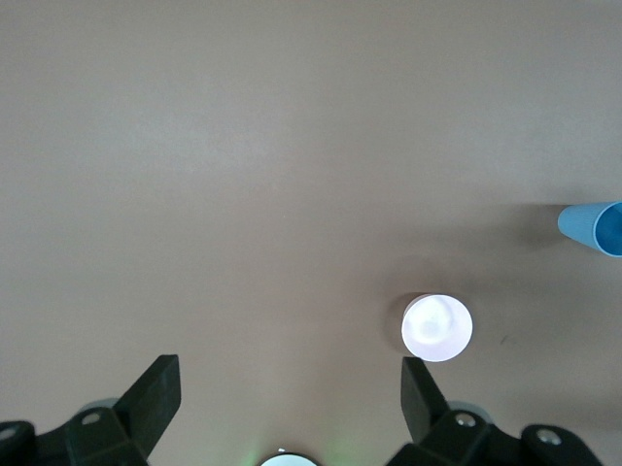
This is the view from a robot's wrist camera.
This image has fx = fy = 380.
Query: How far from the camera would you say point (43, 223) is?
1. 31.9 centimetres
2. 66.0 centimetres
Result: 2
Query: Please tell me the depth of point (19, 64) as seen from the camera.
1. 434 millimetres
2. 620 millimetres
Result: 2
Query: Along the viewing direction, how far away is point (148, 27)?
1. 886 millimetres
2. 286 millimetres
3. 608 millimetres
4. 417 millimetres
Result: 3
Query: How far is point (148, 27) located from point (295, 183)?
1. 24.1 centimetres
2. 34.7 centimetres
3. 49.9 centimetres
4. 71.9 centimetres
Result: 2
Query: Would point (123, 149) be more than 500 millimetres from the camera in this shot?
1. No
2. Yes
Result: 2
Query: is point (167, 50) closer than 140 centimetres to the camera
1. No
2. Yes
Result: 2
